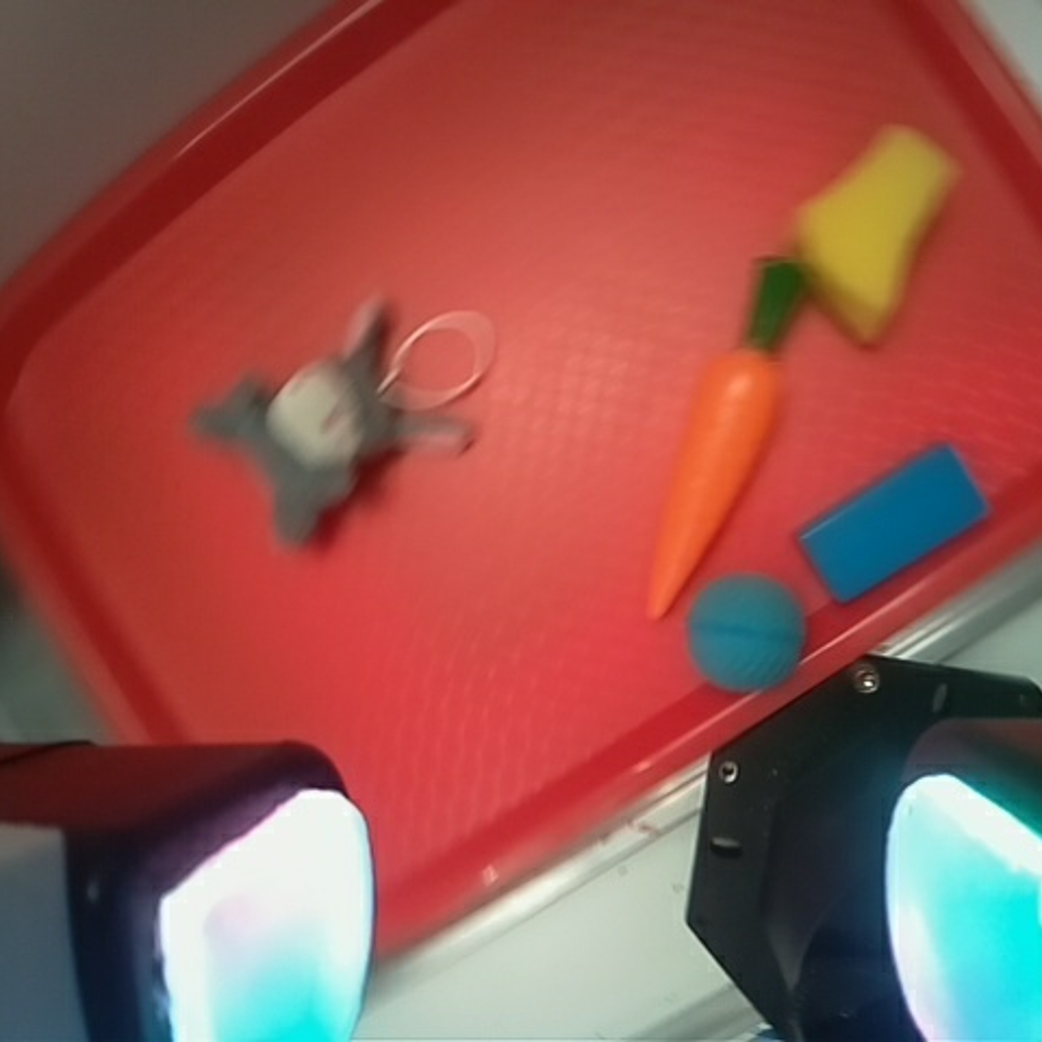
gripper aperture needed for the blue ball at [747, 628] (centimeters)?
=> 3.8 centimeters
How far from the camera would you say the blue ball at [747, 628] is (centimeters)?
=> 23.4 centimeters
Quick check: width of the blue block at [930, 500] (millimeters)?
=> 31 millimeters
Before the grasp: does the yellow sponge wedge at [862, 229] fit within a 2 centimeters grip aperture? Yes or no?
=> no
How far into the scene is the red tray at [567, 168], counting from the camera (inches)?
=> 10.4 inches
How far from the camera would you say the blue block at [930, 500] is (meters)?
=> 0.247 meters
